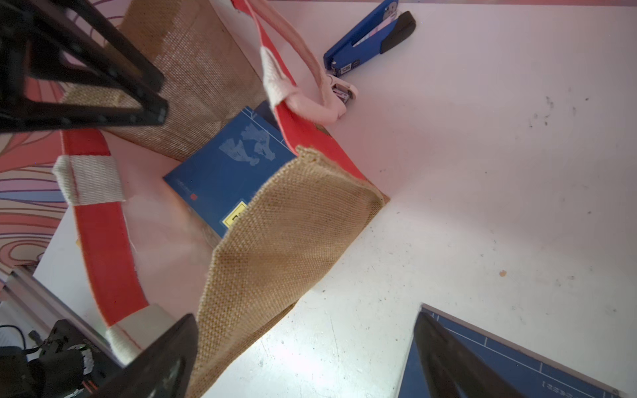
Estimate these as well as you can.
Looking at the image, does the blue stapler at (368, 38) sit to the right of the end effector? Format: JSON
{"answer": true}

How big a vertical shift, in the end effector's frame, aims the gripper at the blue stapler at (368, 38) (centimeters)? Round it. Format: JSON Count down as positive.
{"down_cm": -15}

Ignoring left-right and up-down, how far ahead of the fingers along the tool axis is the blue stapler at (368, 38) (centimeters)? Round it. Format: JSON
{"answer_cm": 39}

